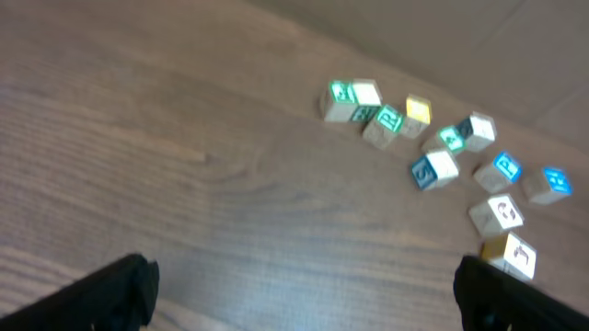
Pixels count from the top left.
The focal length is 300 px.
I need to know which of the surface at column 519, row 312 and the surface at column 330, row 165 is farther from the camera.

When the surface at column 519, row 312 and the surface at column 330, row 165 are compared by camera distance, the farther is the surface at column 330, row 165.

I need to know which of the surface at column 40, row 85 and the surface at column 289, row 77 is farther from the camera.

When the surface at column 40, row 85 and the surface at column 289, row 77 are compared by camera distance, the farther is the surface at column 289, row 77.

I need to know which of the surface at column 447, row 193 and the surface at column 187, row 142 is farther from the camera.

When the surface at column 447, row 193 and the surface at column 187, row 142 are compared by camera distance, the farther is the surface at column 447, row 193.

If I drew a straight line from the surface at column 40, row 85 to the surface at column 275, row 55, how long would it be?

The distance from the surface at column 40, row 85 to the surface at column 275, row 55 is 9.5 inches.

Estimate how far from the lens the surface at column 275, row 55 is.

Along the camera's viewing axis, the surface at column 275, row 55 is 14.7 inches out.

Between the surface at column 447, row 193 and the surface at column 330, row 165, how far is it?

The distance of the surface at column 330, row 165 from the surface at column 447, row 193 is about 5.6 inches.

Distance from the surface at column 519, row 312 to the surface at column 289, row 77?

The actual distance between the surface at column 289, row 77 and the surface at column 519, row 312 is close to 13.1 inches.

